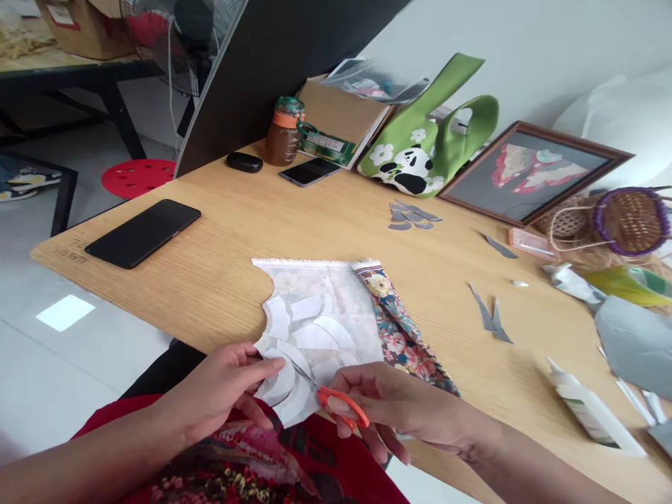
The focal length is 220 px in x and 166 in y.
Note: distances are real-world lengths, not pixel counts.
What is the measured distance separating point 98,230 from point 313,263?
0.345 meters

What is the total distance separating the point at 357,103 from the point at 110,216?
539mm

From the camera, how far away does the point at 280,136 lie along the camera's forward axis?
463 mm

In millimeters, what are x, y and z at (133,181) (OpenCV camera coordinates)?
(-741, -352, 650)

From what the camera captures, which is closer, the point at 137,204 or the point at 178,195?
the point at 137,204

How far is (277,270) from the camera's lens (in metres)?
0.333

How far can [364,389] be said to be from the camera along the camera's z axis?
0.794 feet

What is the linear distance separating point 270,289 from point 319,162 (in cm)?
51.8

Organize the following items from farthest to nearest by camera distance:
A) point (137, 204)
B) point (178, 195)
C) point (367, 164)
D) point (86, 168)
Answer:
1. point (86, 168)
2. point (367, 164)
3. point (178, 195)
4. point (137, 204)

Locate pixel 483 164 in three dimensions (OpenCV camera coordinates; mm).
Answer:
(322, -267, 610)

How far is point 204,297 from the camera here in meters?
0.263

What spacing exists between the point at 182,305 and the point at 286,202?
1.037ft

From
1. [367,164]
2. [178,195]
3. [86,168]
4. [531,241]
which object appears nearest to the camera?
[178,195]

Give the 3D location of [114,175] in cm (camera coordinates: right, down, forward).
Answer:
(-80.4, -38.0, 62.6)

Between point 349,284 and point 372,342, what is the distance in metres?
0.108

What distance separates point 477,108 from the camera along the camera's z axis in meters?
0.575

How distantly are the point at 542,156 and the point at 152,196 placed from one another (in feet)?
2.648

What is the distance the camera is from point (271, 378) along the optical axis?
0.222 m

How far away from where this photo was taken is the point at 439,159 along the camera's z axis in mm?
586

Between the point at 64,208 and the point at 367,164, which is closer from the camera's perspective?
the point at 367,164

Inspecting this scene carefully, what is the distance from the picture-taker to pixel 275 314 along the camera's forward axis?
0.282m

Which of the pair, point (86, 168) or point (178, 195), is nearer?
point (178, 195)

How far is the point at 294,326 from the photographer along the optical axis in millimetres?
280
